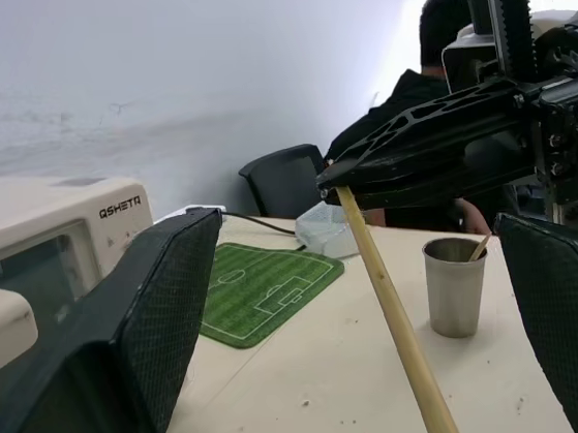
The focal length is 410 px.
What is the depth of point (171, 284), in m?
0.071
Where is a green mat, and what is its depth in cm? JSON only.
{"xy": [270, 291], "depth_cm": 50.7}
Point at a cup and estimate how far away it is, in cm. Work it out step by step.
Position in the image: (454, 285)
Opposite edges: (452, 237), (463, 337)
Span in the image = √((463 − 452)² + (337 − 237)²) = 101 px
Physical span ≈ 9.8 cm
Depth = focal length × physical span ÷ span in the image = 410 × 9.8 ÷ 101 = 39.8 cm
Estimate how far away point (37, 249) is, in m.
0.219
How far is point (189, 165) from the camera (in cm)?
87.9
